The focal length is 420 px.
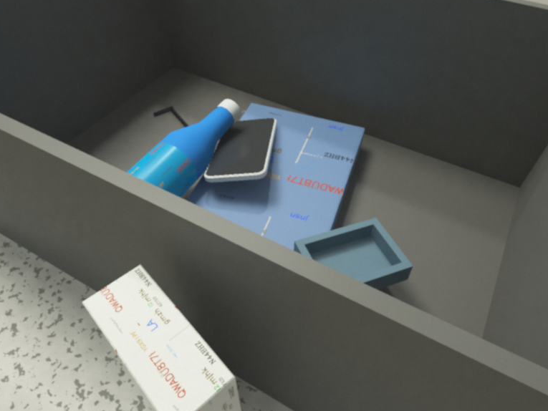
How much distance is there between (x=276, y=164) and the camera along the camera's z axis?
0.523m

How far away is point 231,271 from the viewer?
24.2 centimetres

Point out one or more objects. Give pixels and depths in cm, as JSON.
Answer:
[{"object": "hex key", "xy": [174, 113], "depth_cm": 63.8}, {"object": "tray", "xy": [359, 253], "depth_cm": 43.1}, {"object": "phone", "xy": [243, 152], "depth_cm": 50.1}]

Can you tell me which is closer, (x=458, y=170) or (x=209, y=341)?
(x=209, y=341)

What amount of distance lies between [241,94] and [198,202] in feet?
0.884

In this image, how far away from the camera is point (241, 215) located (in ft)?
1.534

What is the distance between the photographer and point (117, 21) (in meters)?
0.592

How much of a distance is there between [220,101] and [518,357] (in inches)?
22.63

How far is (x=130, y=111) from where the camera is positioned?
648 millimetres

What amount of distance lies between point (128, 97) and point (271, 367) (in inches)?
20.13

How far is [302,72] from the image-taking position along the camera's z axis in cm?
60.1

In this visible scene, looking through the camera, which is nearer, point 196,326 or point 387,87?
point 196,326

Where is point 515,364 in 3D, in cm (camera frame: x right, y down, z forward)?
(10.3, 6.8, 17.6)

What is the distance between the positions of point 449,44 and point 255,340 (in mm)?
393

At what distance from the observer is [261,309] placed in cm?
25.6

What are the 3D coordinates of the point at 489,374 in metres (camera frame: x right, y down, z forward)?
(0.093, 0.073, 0.179)

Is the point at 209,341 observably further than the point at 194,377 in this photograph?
Yes

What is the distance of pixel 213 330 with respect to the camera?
332 millimetres
